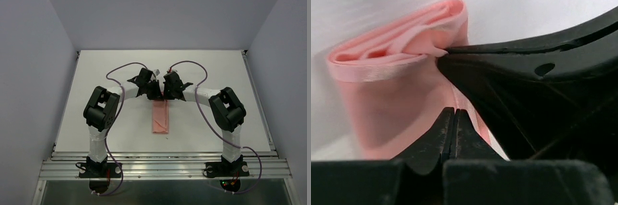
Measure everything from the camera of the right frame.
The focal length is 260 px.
Hey, is the cloth @ (425,101) within 0.4 inches of your fingertips right now?
no
